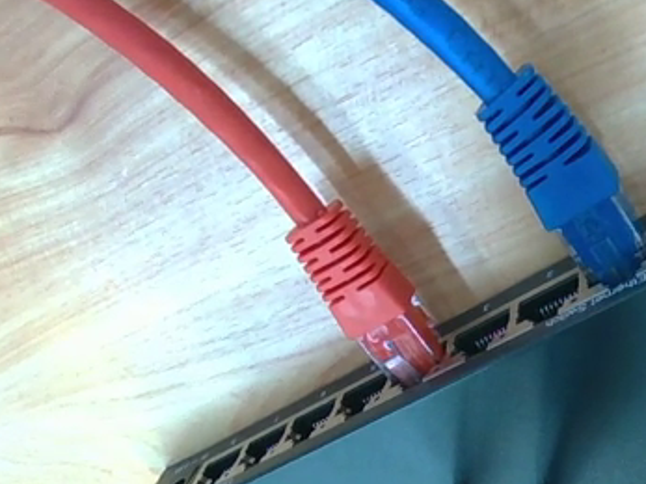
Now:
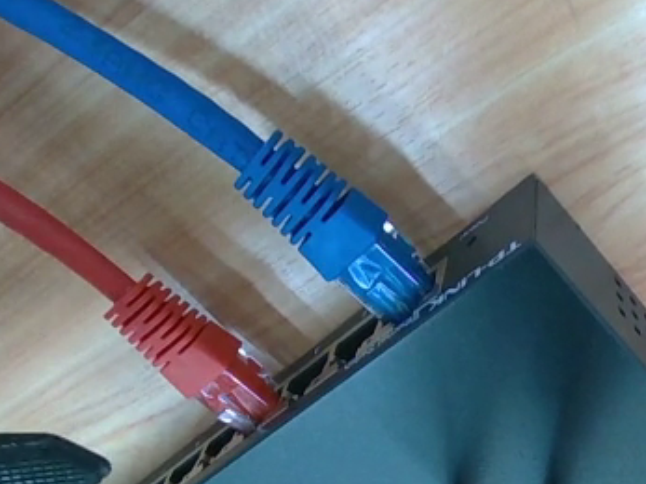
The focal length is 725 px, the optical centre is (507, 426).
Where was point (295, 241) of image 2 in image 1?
[525, 183]
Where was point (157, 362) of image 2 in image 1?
[327, 296]
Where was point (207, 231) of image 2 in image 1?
[402, 165]
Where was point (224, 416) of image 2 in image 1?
[391, 363]
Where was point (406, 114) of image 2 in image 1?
out of view
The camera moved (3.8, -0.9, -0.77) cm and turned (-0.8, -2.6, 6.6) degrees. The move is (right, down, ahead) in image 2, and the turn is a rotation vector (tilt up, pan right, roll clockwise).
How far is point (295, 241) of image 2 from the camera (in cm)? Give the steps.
Match in image 1: (525, 183)
Lens distortion: small
Without the rotation = (525, 183) rotated by (0.8, 2.6, -6.6) degrees = (529, 169)
Parallax in x = 529 − 295 = 234 px
Pixels from centre = 529 − 507 = 22 px
Depth = (focal length × move right − pixels from centre × move ahead) ÷ parallax = (725 × 3.8 − 22 × (-0.77)) ÷ 234 = (2755 − (-16.94)) ÷ 234 = 2771.94 ÷ 234 = 11.8 cm
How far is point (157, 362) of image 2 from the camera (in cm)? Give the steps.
Match in image 1: (327, 296)
Lens distortion: small
Without the rotation = (327, 296) rotated by (0.8, 2.6, -6.6) degrees = (347, 306)
Parallax in x = 347 − 157 = 190 px
Pixels from centre = 347 − 507 = -160 px
Depth = (focal length × move right − pixels from centre × move ahead) ÷ parallax = (725 × 3.8 − (-160) × (-0.77)) ÷ 190 = (2755 − 123.2) ÷ 190 = 2631.8 ÷ 190 = 13.9 cm
